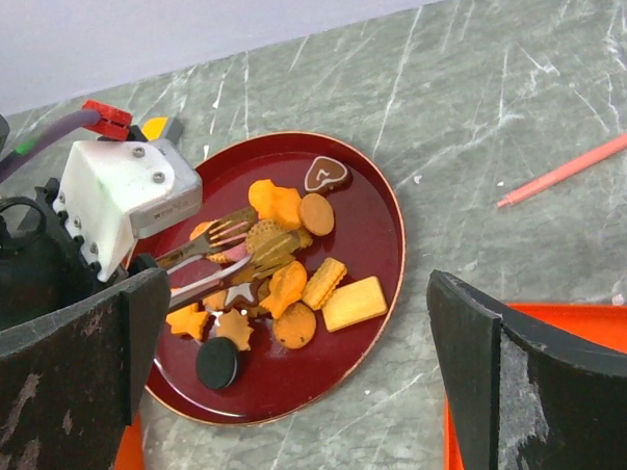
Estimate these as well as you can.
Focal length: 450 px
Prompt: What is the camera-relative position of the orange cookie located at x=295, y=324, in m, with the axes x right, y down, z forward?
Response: (-0.017, 0.089, 0.402)

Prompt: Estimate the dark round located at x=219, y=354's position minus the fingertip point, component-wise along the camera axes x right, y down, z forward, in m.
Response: (-0.079, 0.097, 0.253)

